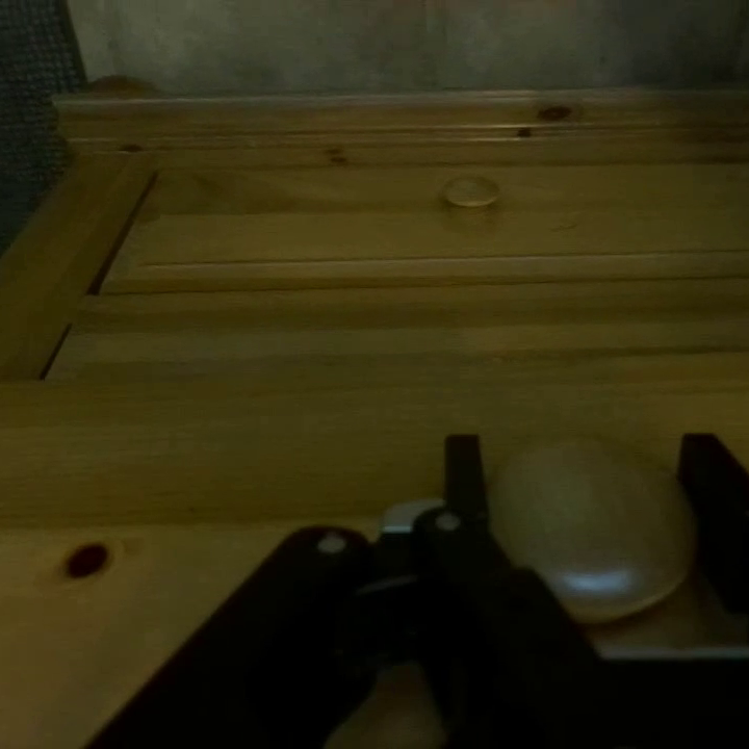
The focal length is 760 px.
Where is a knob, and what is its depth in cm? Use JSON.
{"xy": [470, 189], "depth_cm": 60.3}
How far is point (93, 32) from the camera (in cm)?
70.0
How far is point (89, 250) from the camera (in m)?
0.545
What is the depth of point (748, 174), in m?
0.647
